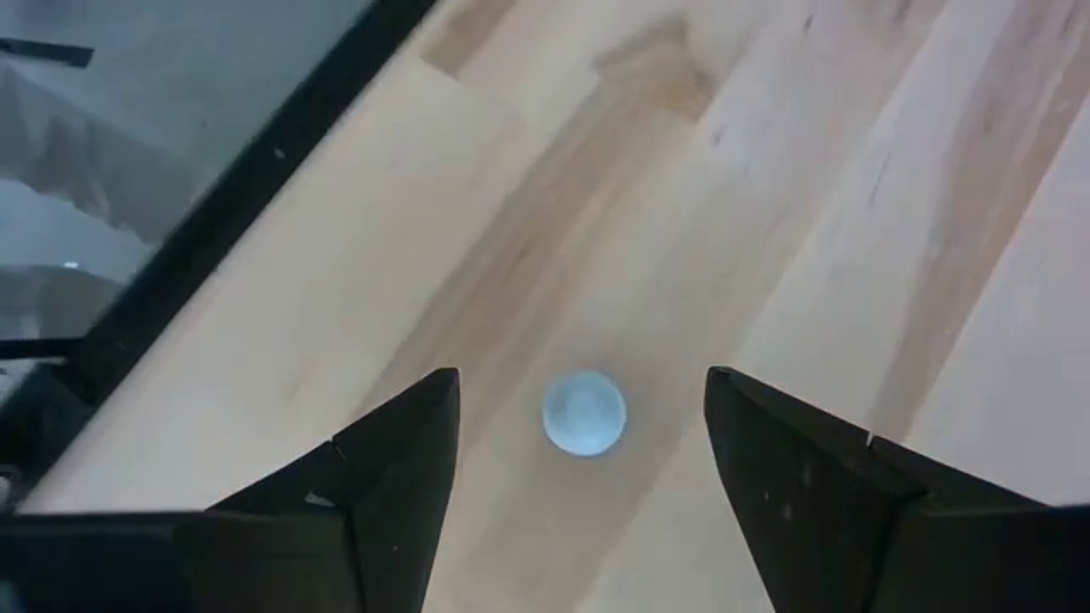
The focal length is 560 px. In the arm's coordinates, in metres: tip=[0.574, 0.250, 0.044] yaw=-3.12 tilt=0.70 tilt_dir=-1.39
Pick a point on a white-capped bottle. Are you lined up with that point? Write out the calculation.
White-capped bottle: at (585, 414)
Spot straight below the gripper: (594, 400)
Offset right in the picture: about -0.002 m
Offset up in the picture: about -0.002 m
Picture right, in the arm's axes = (cos(yaw), sin(yaw)) = (cos(-3.12), sin(-3.12)) = (-1.000, -0.022)
Picture up, in the arm's axes = (-sin(yaw), cos(yaw)) = (0.022, -1.000)
Move = offset right * picture right + offset up * picture up = -0.002 * (-1.000, -0.022) + (-0.002) * (0.022, -1.000) = (0.002, 0.002) m
Goal = tip + move = (0.574, 0.250) + (0.002, 0.002) = (0.576, 0.252) m
Distance to move = sqrt(0.002^2 + 0.002^2) = 0.003 m
Lined up (within 0.02 m)? 0.003 < 0.02, so yes
